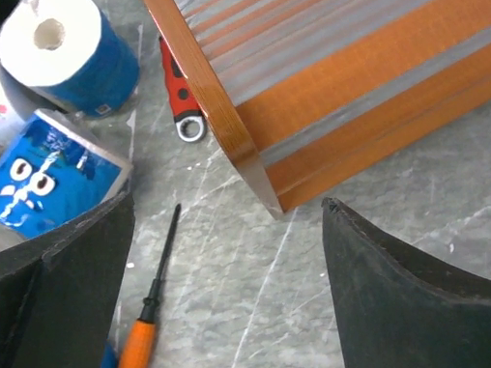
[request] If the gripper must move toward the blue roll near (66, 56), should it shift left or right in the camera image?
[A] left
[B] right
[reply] A
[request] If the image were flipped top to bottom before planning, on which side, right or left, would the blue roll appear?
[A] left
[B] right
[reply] A
